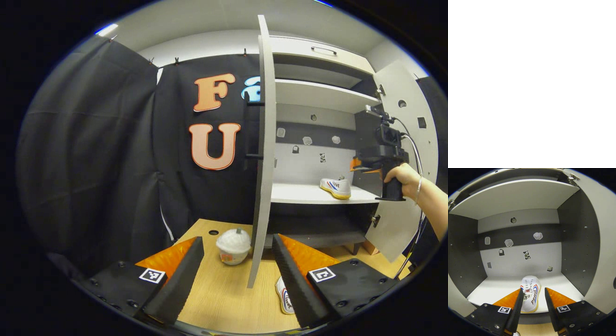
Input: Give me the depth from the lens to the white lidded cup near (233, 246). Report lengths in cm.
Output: roughly 51.9 cm
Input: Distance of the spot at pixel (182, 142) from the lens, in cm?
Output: roughly 99.1 cm
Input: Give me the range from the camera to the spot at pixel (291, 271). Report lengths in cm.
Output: roughly 7.5 cm
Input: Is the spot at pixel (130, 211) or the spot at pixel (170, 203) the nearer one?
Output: the spot at pixel (130, 211)
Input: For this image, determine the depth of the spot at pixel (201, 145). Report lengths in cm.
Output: roughly 94.8 cm
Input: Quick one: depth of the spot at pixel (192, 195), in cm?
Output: roughly 103.3 cm
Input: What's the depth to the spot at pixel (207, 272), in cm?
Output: roughly 47.0 cm
